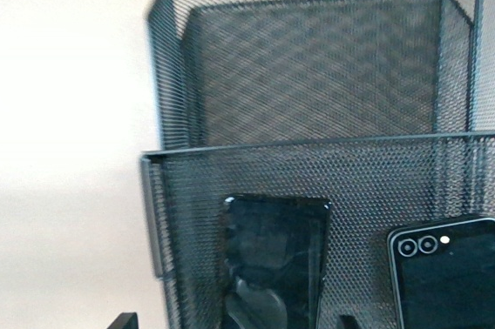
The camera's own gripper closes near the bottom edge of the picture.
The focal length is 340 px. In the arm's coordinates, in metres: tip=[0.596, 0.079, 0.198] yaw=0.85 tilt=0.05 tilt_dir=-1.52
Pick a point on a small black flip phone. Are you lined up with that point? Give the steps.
Small black flip phone: pixel (451, 278)
Spot straight below the gripper: (249, 274)
Gap right in the image ≈ 0.135 m
Gap up in the image ≈ -0.002 m
Image right, in the arm's axes = (cos(yaw), sin(yaw)) = (cos(0.85), sin(0.85)) = (0.660, 0.751)
Image up, in the arm's axes = (-sin(yaw), cos(yaw)) = (-0.751, 0.660)
Move = gap right × image right + gap up × image up = 0.135 × (0.660, 0.751) + (-0.002) × (-0.751, 0.660) = (0.091, 0.100) m
Goal = tip + move = (0.596, 0.079) + (0.091, 0.100) = (0.687, 0.179) m
Distance to move = √(0.091² + 0.100²) = 0.135 m
Lined up (within 0.02 m)? 0.135 ≥ 0.02, so no
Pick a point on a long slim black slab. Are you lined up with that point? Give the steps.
Long slim black slab: pixel (273, 295)
Spot straight below the gripper: (249, 274)
Gap right in the image ≈ 0.016 m
Gap up in the image ≈ -0.015 m
Image right, in the arm's axes = (cos(yaw), sin(yaw)) = (cos(0.85), sin(0.85)) = (0.660, 0.751)
Image up, in the arm's axes = (-sin(yaw), cos(yaw)) = (-0.751, 0.660)
Move = gap right × image right + gap up × image up = 0.016 × (0.660, 0.751) + (-0.015) × (-0.751, 0.660) = (0.022, 0.002) m
Goal = tip + move = (0.596, 0.079) + (0.022, 0.002) = (0.618, 0.081) m
Distance to move = √(0.022² + 0.002²) = 0.022 m
Lined up (within 0.02 m)? 0.022 ≥ 0.02, so no
